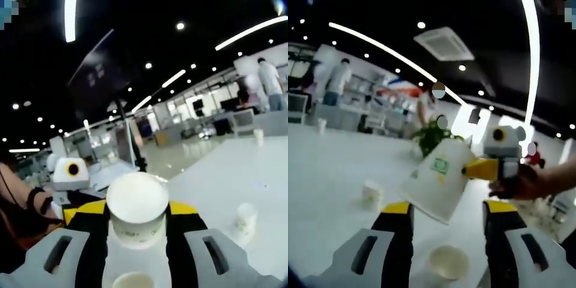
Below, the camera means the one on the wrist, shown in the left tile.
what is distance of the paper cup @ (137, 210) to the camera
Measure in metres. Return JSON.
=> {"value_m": 0.087}
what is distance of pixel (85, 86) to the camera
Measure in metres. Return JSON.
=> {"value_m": 0.656}
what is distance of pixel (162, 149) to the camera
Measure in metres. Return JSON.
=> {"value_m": 5.341}
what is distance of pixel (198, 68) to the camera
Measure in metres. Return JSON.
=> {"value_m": 3.918}
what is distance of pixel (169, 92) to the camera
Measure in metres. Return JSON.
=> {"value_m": 5.412}
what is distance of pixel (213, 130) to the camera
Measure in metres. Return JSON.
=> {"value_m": 4.385}
